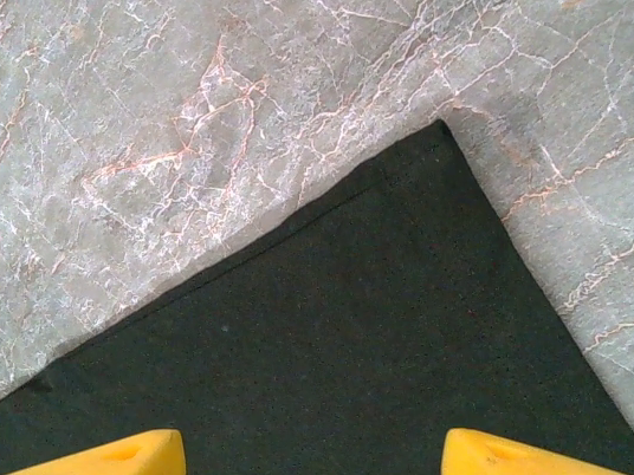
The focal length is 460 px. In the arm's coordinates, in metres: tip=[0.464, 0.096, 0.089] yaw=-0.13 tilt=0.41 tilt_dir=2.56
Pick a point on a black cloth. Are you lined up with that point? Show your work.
Black cloth: pixel (312, 366)
Spot straight below the gripper: (386, 331)
Offset right in the picture: about -0.026 m
Offset up in the picture: about -0.017 m
Picture right, in the arm's axes = (cos(yaw), sin(yaw)) = (cos(-0.13), sin(-0.13)) = (0.992, -0.130)
Picture up, in the arm's axes = (-sin(yaw), cos(yaw)) = (0.130, 0.992)
Move = offset right * picture right + offset up * picture up = -0.026 * (0.992, -0.130) + (-0.017) * (0.130, 0.992) = (-0.028, -0.013) m
New position = tip + move = (0.464, 0.096) + (-0.028, -0.013) = (0.436, 0.083) m
Length of the move = sqrt((-0.028)^2 + (-0.013)^2) = 0.031 m
Lined up (within 0.02 m)? 0.031 >= 0.02, so no
